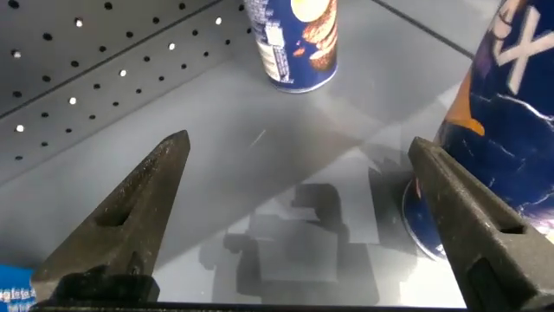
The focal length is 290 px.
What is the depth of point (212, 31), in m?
0.272
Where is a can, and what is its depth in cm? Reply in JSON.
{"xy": [293, 22], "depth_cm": 19.4}
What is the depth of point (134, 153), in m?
0.256
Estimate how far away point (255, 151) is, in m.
0.233
